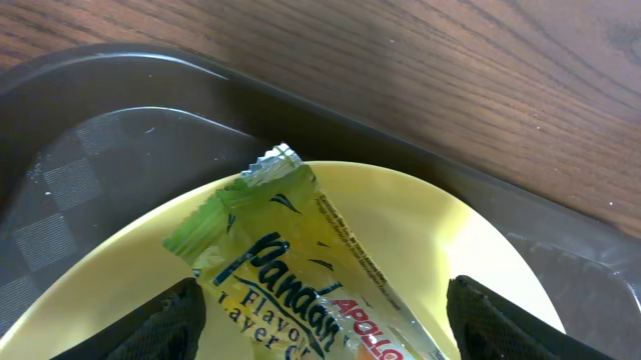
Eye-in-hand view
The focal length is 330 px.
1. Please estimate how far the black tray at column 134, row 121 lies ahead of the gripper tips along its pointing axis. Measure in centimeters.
~3.1 centimeters
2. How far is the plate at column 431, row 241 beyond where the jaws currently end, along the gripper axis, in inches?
~1.0 inches
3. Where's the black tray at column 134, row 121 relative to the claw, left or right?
Left
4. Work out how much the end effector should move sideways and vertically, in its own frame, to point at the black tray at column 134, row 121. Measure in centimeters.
6.0 centimeters left, 4.3 centimeters up
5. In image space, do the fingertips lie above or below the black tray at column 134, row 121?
Below
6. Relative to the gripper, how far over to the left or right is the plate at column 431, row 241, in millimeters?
40 millimeters right
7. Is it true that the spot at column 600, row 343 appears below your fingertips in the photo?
Yes
